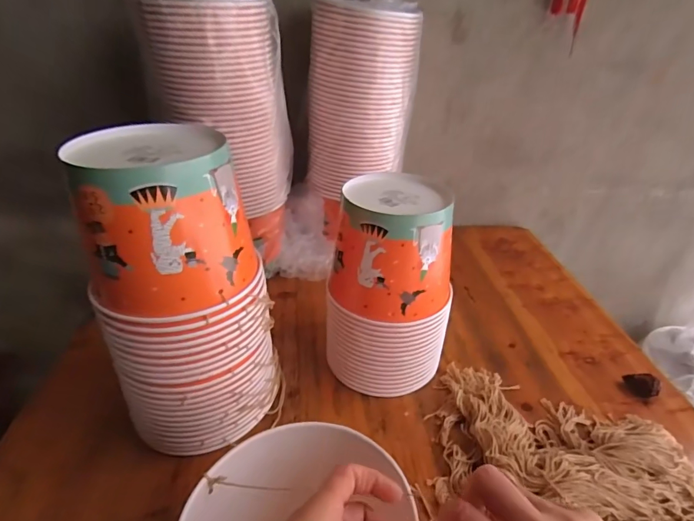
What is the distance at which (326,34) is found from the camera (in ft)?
2.132

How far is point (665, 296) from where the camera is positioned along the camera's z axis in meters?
1.154

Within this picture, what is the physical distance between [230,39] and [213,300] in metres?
0.342

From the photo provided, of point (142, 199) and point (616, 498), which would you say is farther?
point (616, 498)

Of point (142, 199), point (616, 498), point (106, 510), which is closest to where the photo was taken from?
point (142, 199)

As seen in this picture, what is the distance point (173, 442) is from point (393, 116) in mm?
549

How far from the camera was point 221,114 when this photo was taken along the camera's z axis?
1.927 ft

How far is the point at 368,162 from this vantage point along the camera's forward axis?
711mm

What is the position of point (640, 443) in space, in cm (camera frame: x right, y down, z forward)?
(32.4, 20.2, 44.1)

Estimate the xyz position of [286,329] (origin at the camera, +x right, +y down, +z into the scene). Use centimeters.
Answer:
(-9.2, 10.7, 67.4)

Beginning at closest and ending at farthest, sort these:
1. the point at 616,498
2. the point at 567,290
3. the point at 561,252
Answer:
the point at 616,498 → the point at 567,290 → the point at 561,252

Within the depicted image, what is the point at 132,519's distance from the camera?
434 millimetres

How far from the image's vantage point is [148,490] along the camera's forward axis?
0.458 m

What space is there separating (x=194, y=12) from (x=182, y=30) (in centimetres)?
2.6

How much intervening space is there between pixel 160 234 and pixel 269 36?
1.199 ft

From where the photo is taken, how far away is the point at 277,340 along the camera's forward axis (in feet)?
2.106

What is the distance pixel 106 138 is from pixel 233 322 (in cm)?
19.6

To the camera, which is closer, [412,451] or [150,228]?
[150,228]

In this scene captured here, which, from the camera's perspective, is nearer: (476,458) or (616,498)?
(616,498)

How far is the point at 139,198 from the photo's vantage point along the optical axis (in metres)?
0.349

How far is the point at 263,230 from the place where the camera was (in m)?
0.715

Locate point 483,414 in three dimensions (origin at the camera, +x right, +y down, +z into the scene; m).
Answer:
(0.165, 0.185, 0.499)

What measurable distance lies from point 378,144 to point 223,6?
0.288 meters
